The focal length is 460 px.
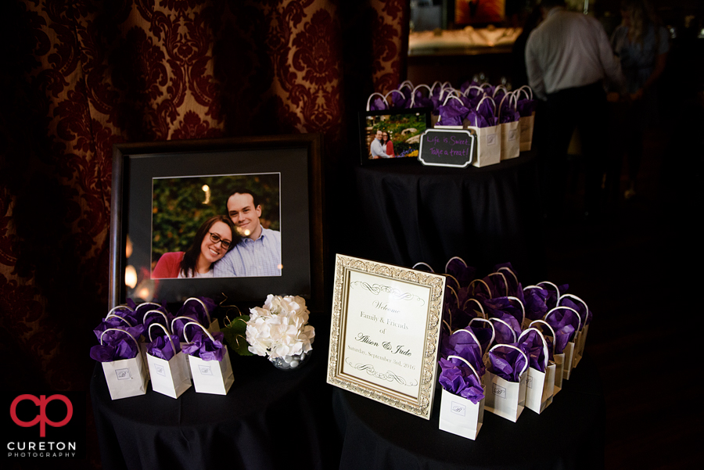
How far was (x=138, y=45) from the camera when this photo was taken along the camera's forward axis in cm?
137

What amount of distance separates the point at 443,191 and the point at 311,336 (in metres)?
0.60

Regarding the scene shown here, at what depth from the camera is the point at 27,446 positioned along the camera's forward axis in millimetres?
1418

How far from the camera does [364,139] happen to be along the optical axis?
1.50m

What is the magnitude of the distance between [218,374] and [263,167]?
0.60 meters

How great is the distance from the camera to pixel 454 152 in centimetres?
143

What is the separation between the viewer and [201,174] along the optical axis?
1.35 metres

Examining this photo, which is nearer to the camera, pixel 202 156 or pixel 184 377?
pixel 184 377

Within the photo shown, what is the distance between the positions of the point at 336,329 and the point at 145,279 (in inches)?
24.4

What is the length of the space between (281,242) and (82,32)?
803mm

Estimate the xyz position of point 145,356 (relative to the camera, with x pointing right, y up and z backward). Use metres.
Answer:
(-0.50, -0.29, -1.11)

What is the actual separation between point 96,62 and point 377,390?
1.20 meters

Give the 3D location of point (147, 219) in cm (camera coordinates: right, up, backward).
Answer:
(-60, 5, -134)

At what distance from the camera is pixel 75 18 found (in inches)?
49.7

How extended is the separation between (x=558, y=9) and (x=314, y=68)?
95.0 inches

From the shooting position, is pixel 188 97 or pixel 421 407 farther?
pixel 188 97

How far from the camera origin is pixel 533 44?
3252mm

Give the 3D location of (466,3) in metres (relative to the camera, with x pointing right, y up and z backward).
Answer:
(1.42, 2.87, -5.70)

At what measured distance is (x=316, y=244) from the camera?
132 centimetres

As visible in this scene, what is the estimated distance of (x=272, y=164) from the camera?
1.35 m

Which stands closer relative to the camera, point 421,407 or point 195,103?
point 421,407
